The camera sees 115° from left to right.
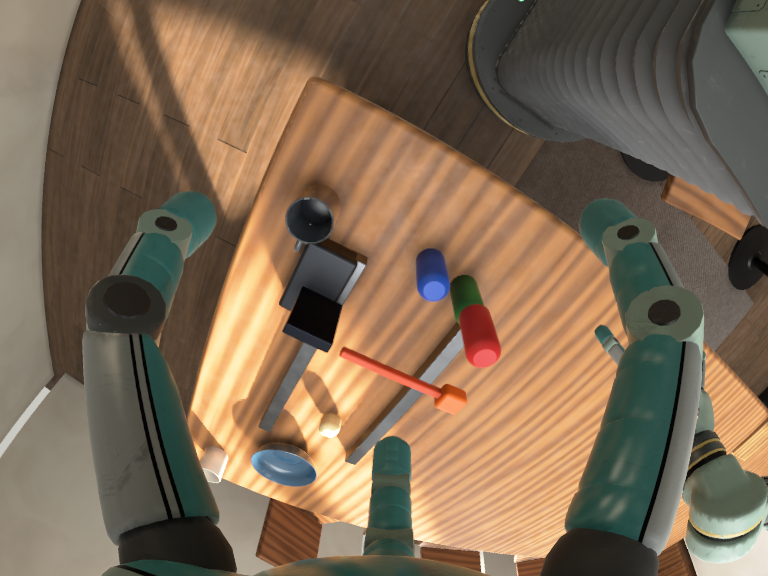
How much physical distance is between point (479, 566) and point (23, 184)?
3.418m

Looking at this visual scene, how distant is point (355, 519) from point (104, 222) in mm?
1777

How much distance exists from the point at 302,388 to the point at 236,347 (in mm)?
190

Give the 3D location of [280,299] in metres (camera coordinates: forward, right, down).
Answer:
(0.720, -0.200, 0.022)

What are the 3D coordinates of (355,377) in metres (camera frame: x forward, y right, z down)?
(0.874, -0.066, 0.209)

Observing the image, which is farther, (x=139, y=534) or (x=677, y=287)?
(x=677, y=287)

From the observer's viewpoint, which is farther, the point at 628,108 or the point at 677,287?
the point at 628,108

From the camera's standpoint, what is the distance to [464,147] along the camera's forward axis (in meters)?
1.323

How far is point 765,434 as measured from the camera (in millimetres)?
1014

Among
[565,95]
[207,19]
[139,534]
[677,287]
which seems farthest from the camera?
[207,19]

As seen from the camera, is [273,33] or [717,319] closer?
[273,33]

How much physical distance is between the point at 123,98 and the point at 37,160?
659 mm

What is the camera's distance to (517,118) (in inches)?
40.61

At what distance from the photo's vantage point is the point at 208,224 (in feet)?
0.363

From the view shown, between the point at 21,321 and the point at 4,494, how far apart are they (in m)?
1.120

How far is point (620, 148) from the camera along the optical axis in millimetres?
648

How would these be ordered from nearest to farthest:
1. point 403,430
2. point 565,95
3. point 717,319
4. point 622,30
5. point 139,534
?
point 139,534, point 622,30, point 565,95, point 403,430, point 717,319

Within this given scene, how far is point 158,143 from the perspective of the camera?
1.340m

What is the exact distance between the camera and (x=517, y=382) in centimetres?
86.3

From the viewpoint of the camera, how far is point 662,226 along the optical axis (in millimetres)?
1402

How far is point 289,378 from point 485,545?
127.0 centimetres

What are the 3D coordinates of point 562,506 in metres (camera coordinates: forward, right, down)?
(1.203, 0.691, 0.846)

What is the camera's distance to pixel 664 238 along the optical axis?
4.688ft
